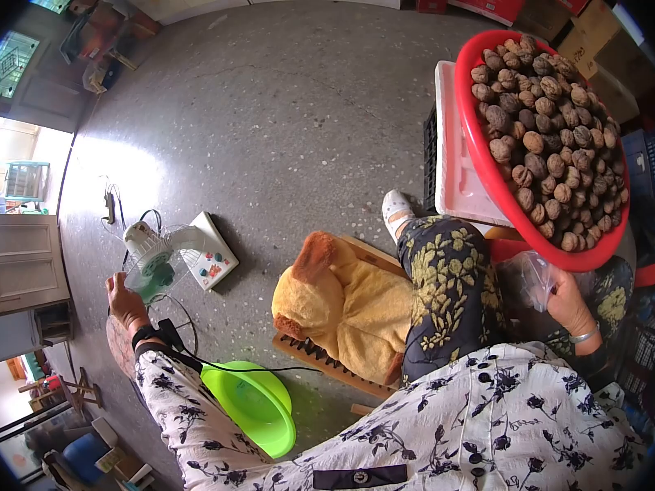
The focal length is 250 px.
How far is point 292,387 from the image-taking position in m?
0.877

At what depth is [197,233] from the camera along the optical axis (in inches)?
34.06

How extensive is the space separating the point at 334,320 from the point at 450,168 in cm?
36.5

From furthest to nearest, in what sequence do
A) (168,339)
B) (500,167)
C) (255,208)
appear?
1. (255,208)
2. (168,339)
3. (500,167)

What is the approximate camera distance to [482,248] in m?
0.290

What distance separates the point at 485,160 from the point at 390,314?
0.975 feet

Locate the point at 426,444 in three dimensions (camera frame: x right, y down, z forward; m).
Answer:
(0.092, 0.183, 0.164)

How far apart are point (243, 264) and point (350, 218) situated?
0.415 meters

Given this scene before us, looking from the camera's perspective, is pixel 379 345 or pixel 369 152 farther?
pixel 369 152

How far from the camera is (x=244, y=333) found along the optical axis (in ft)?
2.948

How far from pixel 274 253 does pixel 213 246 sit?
23.0cm

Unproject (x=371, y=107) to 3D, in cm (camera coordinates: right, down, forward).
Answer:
(15.5, -48.4, 78.0)

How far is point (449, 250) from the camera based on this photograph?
0.955ft

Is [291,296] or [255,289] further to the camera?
[255,289]

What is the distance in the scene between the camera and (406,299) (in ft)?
1.402

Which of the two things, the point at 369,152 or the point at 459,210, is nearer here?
the point at 459,210

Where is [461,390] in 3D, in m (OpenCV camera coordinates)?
(0.134, 0.143, 0.195)

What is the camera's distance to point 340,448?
177 millimetres

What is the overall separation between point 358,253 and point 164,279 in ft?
1.715

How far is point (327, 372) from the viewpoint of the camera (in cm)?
50.8

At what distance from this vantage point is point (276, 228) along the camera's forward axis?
0.849m

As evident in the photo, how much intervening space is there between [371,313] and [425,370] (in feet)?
0.465

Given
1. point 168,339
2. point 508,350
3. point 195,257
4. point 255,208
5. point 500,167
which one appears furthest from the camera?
point 255,208
